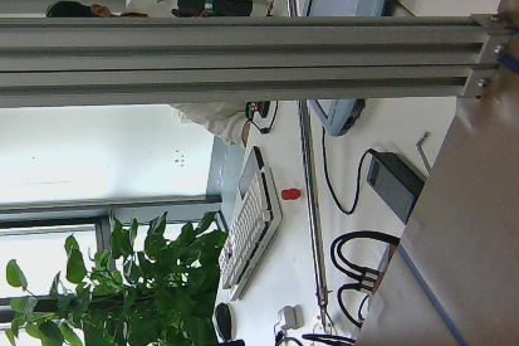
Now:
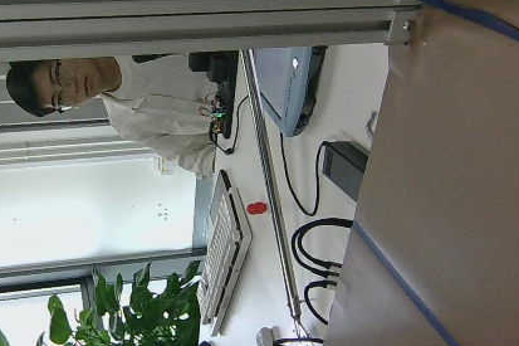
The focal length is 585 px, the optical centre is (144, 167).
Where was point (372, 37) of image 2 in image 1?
[446, 90]
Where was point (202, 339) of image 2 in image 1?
[221, 300]
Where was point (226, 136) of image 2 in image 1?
[263, 115]
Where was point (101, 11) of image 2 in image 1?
[189, 64]
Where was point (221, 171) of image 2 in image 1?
[254, 148]
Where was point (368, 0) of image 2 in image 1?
[448, 58]
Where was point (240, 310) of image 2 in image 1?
[263, 282]
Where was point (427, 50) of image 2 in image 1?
[499, 108]
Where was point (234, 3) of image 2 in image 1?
[318, 58]
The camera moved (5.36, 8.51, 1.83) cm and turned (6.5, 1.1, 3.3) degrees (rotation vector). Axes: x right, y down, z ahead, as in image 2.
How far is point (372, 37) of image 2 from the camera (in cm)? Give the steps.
Match in image 1: (446, 90)
Lens distortion: small
Without the rotation = (446, 90) rotated by (-6.5, -1.1, -3.3) degrees = (426, 141)
Disparity in y = 141 − 37 = 104 px
Pixels from centre = 141 − 167 = -26 px
Depth = (focal length × move down − pixels from centre × move ahead) ÷ disparity = (585 × 8.51 − (-26) × 1.83) ÷ 104 = (4978.35 − (-47.58)) ÷ 104 = 5025.93 ÷ 104 = 48.3 cm
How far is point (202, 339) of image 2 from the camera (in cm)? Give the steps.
Match in image 1: (221, 300)
Lens distortion: small
Without the rotation = (221, 300) rotated by (-6.5, -1.1, -3.3) degrees = (222, 367)
Disparity in y = 367 − 339 = 28 px
Pixels from centre = 367 − 167 = 200 px
Depth = (focal length × move down − pixels from centre × move ahead) ÷ disparity = (585 × 8.51 − 200 × 1.83) ÷ 28 = (4978.35 − 366) ÷ 28 = 4612.35 ÷ 28 = 164.7 cm
